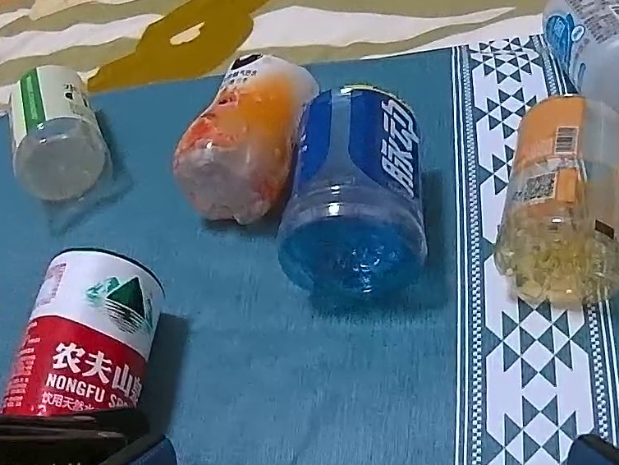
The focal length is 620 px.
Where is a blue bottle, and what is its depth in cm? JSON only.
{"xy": [350, 225], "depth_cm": 25.0}
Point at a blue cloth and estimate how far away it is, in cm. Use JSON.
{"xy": [382, 455], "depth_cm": 25.0}
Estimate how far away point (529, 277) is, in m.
0.26
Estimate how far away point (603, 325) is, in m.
0.26
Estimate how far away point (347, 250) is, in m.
0.26
